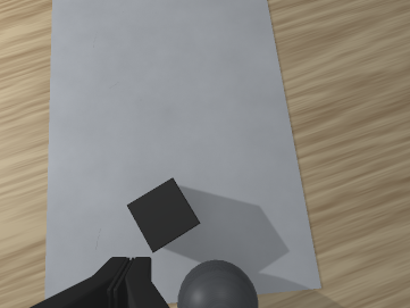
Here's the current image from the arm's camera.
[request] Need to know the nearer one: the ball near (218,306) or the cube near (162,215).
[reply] The ball is closer to the camera.
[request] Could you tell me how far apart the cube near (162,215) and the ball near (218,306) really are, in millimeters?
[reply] Straight line: 80 millimeters.
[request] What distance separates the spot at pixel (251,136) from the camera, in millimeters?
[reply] I'd estimate 271 millimeters.
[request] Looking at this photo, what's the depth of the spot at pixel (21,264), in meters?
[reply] Its depth is about 0.229 meters.
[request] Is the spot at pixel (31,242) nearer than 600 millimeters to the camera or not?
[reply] Yes
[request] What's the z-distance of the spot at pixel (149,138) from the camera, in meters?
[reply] Maybe 0.268 meters.
